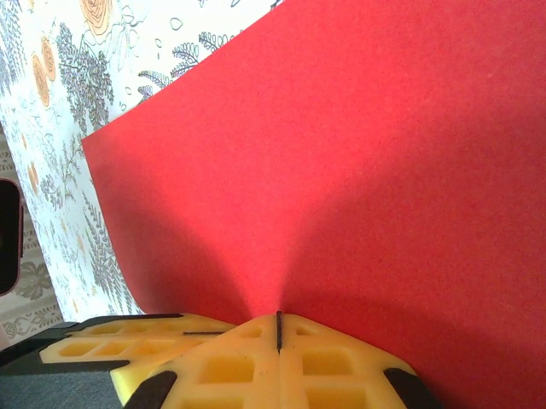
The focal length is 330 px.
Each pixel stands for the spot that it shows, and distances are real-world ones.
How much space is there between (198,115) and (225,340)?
0.062 meters

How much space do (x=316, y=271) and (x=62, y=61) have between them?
0.654 feet

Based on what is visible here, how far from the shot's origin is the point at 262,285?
0.096 meters

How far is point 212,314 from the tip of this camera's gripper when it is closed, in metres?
0.038

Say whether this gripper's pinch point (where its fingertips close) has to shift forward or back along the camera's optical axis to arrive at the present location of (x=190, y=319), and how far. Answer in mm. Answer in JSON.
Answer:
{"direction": "forward", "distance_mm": 32}

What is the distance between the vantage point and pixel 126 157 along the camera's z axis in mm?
142

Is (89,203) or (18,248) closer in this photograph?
(18,248)

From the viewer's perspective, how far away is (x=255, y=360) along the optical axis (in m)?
0.068

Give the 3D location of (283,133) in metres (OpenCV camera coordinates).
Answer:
(0.002, -0.016, 0.076)

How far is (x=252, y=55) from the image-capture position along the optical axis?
0.077 metres

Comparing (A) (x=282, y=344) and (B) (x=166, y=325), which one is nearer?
(A) (x=282, y=344)

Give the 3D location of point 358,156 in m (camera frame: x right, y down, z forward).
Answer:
(0.016, -0.009, 0.064)

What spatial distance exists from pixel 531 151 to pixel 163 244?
12.7 cm

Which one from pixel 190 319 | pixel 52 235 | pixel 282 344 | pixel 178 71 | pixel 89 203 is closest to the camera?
pixel 282 344

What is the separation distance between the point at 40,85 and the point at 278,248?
10.28 inches

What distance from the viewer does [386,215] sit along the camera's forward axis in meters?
0.063

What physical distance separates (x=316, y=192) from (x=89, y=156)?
14.9 cm

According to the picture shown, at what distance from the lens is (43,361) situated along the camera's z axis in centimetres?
9.3

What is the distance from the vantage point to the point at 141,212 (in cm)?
14.7

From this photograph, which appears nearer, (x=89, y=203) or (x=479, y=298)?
(x=479, y=298)

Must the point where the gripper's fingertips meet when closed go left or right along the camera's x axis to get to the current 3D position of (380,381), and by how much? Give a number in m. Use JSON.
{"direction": "right", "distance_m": 0.017}

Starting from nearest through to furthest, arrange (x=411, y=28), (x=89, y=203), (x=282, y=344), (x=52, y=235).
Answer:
(x=411, y=28), (x=282, y=344), (x=89, y=203), (x=52, y=235)

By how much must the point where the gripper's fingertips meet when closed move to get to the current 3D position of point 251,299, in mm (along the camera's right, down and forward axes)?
(-9, -6, 9)

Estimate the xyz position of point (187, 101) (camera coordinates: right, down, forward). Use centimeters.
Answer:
(-2.7, -3.1, 10.0)

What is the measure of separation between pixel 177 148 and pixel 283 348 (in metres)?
0.073

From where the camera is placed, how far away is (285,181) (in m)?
0.079

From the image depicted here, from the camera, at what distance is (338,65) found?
0.062m
